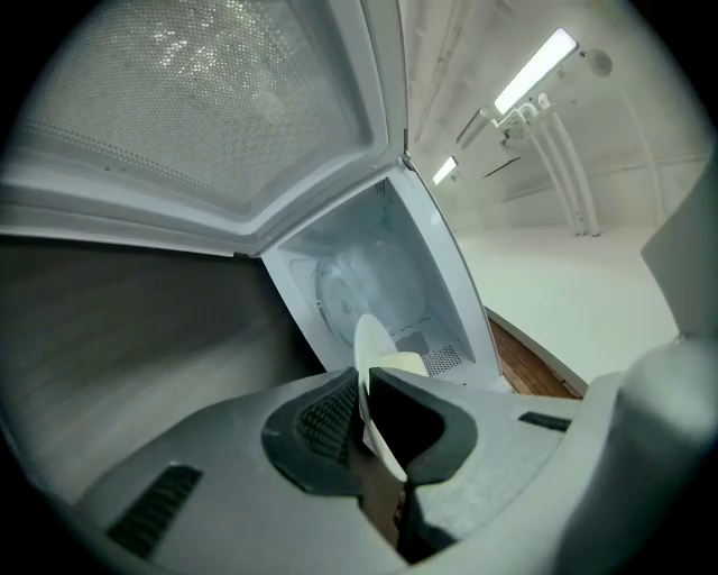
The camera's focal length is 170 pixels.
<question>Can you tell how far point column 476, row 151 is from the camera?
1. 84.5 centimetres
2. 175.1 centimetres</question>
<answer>2. 175.1 centimetres</answer>
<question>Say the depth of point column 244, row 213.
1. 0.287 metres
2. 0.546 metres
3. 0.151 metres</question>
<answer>3. 0.151 metres</answer>
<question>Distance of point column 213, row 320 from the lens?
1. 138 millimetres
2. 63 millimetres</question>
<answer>1. 138 millimetres</answer>
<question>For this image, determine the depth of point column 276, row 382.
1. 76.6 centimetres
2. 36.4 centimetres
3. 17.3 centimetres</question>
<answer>3. 17.3 centimetres</answer>
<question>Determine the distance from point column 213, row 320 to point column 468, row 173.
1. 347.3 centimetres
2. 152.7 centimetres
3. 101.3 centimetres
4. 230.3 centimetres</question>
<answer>1. 347.3 centimetres</answer>
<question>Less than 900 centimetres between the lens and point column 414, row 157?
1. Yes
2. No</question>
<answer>1. Yes</answer>
